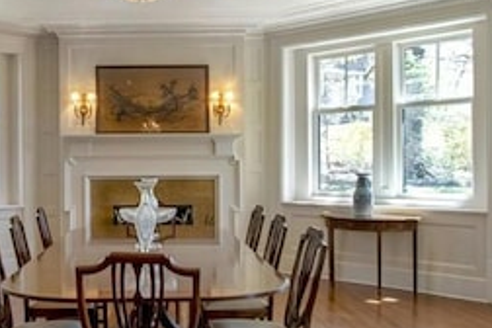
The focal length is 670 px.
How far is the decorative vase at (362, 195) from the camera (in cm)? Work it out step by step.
Endpoints: (362, 171), (362, 214)
True span ≈ 38.8 cm
Apparent span = 214 - 171 = 43 px
Distance from the camera = focal length * true span / apparent span = 670 * 38.8 / 43 = 604.6 cm
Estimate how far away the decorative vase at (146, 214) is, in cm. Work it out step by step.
Endpoints: (147, 177), (145, 252)
True span ≈ 37.5 cm
Apparent span = sqrt((147 - 145)^2 + (252 - 177)^2) = 75 px
Distance from the camera = focal length * true span / apparent span = 670 * 37.5 / 75 = 335.0 cm
